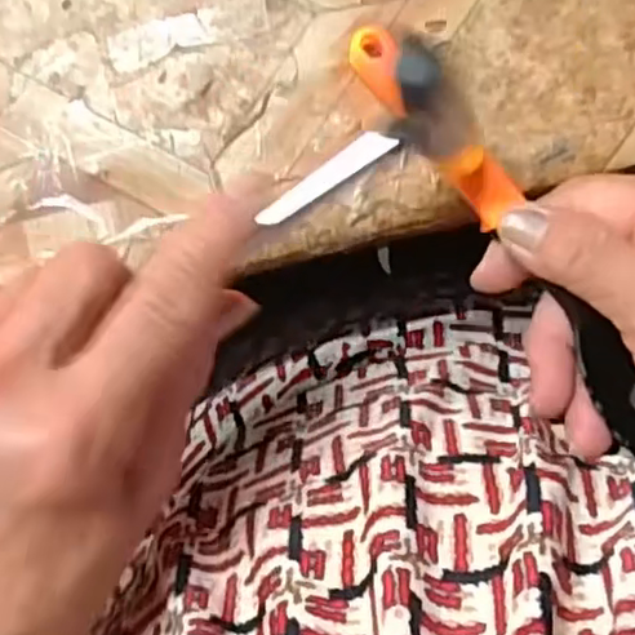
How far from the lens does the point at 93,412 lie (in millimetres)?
193

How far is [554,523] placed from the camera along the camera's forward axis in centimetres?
22.1

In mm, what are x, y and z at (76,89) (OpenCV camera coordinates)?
(-83, -79, 275)

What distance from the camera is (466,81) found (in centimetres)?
26.4

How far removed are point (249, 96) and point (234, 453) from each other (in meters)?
0.13

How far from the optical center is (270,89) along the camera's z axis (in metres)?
0.27

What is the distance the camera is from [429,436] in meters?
0.27

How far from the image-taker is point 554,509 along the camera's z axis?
0.740ft

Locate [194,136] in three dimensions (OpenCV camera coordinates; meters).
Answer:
(-0.042, -0.062, 0.272)

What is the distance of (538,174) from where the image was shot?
0.866ft

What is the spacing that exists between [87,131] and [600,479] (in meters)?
0.20

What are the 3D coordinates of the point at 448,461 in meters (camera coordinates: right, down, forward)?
(0.040, 0.043, 0.255)

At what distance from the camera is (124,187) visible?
273mm

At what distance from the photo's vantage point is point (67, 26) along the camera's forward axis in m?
0.27
